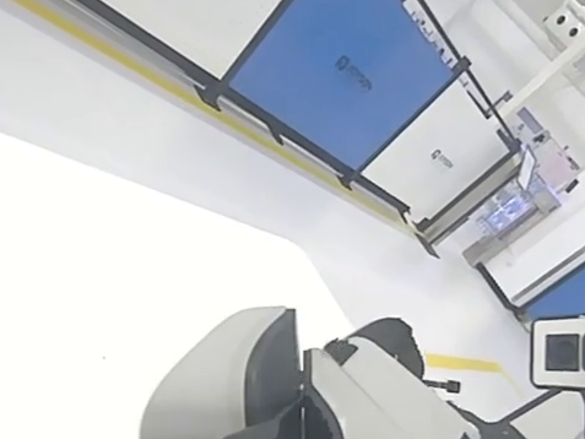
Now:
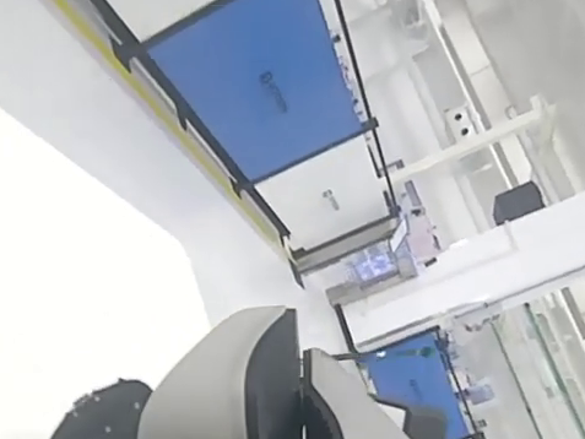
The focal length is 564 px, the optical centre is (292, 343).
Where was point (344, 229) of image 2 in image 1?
[464, 184]
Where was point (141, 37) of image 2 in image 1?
[220, 74]
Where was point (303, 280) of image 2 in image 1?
[435, 249]
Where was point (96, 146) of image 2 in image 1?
[209, 187]
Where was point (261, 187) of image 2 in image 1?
[368, 171]
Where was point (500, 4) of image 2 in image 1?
out of view
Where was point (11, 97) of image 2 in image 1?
[126, 170]
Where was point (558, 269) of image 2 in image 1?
out of view
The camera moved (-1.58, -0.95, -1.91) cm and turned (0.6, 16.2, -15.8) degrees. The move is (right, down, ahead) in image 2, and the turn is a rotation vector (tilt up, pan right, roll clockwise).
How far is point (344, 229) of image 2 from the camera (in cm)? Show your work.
In image 1: (464, 184)
Lens distortion: small
Corrected for the turn = (464, 184) rotated by (-0.6, -16.2, 15.8) degrees = (335, 227)
Disparity in x = 335 - 344 = -9 px, too small to triangulate
Depth ~ 355.7 cm
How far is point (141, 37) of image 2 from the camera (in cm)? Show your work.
In image 1: (220, 74)
Lens distortion: small
Corrected for the turn = (220, 74) rotated by (-0.6, -16.2, 15.8) degrees = (133, 33)
Disparity in x = 133 - 141 = -8 px, too small to triangulate
Depth ~ 209.5 cm
